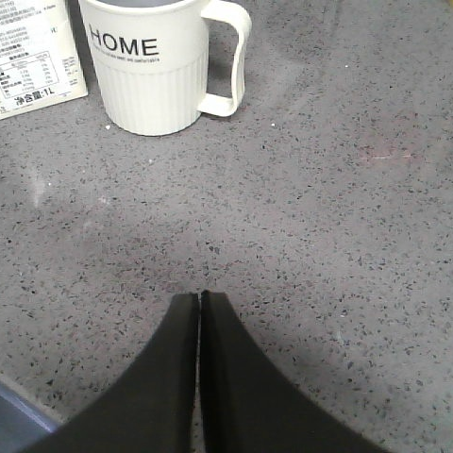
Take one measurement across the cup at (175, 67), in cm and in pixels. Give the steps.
Physical size ≈ 9.6 cm
Opposite edges: (95, 67), (243, 67)
Apparent size = 243 - 95 = 148 px
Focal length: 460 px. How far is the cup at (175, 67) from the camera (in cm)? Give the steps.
Distance from the camera = focal length * physical size / apparent size = 460 * 9.6 / 148 = 29.8 cm
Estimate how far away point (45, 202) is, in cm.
29.7
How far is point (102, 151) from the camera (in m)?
0.323
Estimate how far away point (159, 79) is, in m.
0.293
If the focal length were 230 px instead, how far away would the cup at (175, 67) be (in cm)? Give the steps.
Distance from the camera = focal length * physical size / apparent size = 230 * 9.6 / 148 = 14.9 cm
